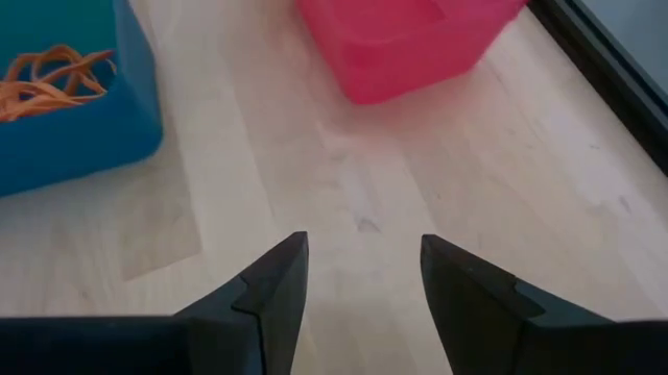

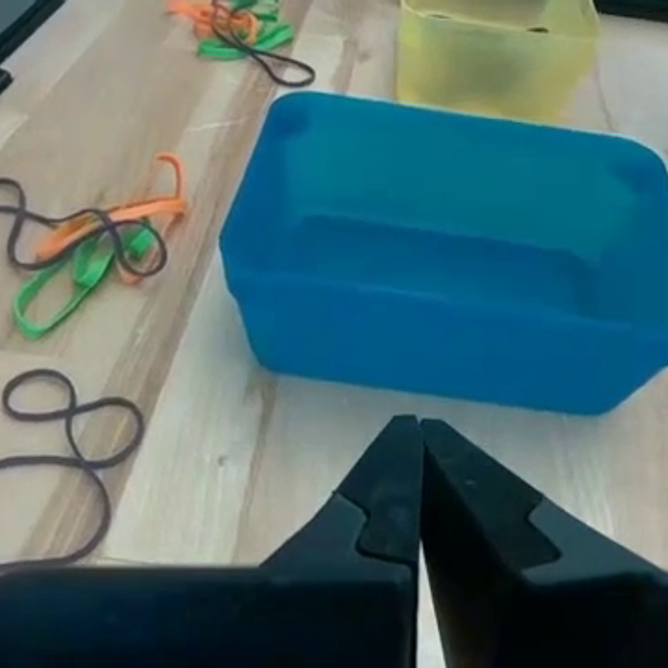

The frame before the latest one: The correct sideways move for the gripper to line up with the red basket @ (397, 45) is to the right.
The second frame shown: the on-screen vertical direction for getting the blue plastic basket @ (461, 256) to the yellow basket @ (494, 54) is up
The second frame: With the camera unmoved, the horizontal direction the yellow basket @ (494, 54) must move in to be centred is left.
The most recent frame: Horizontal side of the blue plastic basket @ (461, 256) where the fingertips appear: left
